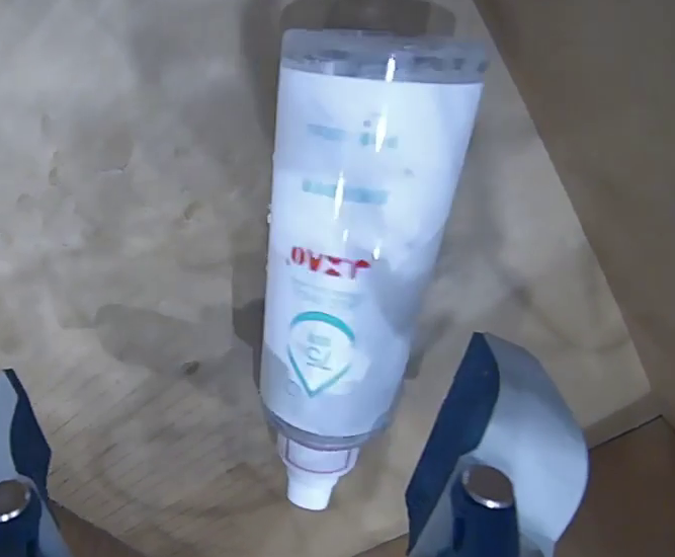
| the spot at pixel (494, 423) depth | 8.8 cm |
| nearest pick (the spot at pixel (672, 551), the spot at pixel (347, 11)) | the spot at pixel (347, 11) |
| the spot at pixel (68, 514) camera depth | 19.1 cm |
| greater camera distance (the spot at pixel (190, 186), the spot at pixel (518, 478)) | the spot at pixel (190, 186) |
